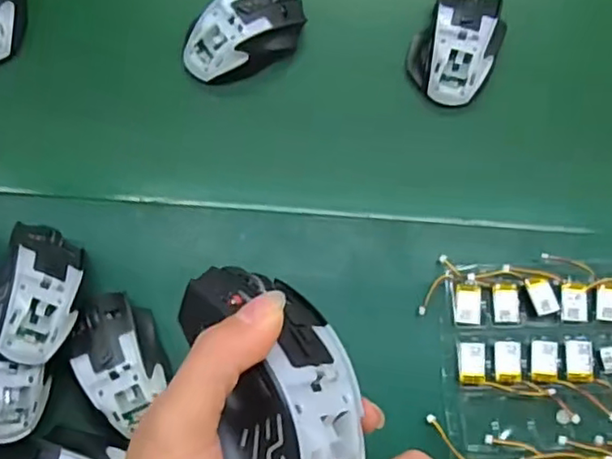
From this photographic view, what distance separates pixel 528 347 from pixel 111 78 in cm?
53.1

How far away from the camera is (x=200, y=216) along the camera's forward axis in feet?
1.748

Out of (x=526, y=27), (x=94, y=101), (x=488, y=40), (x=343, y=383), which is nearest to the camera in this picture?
(x=343, y=383)

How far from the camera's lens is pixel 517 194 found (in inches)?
33.07

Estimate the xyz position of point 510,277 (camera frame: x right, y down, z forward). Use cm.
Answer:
(16.6, 4.0, 51.3)

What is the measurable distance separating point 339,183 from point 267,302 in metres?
0.637

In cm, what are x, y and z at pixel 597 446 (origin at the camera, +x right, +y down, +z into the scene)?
(22.4, 16.7, 48.3)

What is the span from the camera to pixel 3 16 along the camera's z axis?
0.563 metres

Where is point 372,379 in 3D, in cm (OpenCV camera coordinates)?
(5.4, 12.2, 50.6)

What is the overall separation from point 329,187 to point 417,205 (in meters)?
0.122

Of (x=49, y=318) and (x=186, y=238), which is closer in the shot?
(x=49, y=318)

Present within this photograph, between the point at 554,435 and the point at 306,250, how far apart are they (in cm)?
24.4

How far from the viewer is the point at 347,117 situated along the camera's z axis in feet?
2.748

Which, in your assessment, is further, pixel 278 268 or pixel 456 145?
pixel 456 145

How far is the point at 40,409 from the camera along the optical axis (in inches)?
18.60

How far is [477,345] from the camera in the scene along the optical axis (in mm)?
506

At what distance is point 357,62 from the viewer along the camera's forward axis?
0.816m

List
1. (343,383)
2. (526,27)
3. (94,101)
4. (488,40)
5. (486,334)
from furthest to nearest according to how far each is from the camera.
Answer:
(526,27) > (94,101) > (488,40) > (486,334) > (343,383)

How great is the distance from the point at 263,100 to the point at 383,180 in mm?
193

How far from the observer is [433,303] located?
20.30 inches

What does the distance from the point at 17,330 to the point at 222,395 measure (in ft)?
0.934

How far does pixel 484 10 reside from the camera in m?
0.576

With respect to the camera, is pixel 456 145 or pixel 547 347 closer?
pixel 547 347
